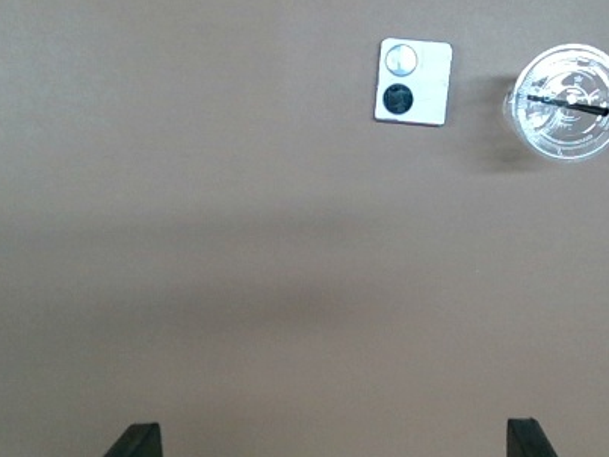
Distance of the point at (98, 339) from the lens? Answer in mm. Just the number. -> 724
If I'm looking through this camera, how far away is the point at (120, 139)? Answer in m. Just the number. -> 0.674
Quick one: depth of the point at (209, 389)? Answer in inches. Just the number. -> 28.2
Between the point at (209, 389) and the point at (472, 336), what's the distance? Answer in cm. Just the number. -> 31.7
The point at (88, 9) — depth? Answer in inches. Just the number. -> 25.7
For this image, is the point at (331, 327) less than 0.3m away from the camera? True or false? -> false
